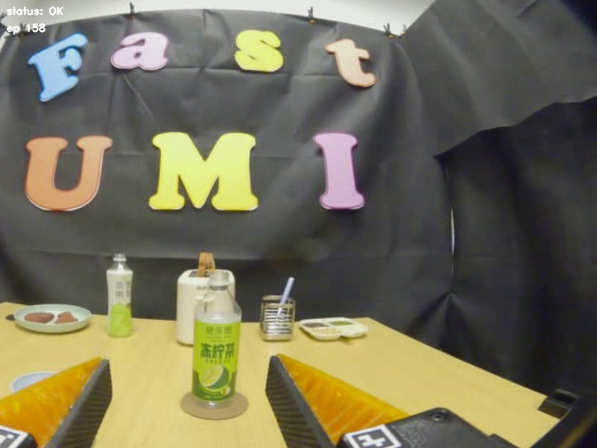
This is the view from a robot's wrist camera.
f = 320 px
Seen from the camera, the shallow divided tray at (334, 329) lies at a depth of 769 mm.
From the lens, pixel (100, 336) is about 567 mm away.
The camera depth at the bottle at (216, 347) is 354 mm.
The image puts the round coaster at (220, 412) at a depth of 338 mm.
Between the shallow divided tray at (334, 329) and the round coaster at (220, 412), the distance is 469 mm.
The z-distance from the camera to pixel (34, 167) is 765 mm.
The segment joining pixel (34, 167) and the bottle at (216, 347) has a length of 954 mm.
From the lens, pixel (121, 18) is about 908 mm away.
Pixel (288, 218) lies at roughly 977 mm from the camera.
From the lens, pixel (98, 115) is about 852 mm away.
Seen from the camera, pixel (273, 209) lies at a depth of 970 mm.
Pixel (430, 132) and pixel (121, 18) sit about 1351 mm from each other.
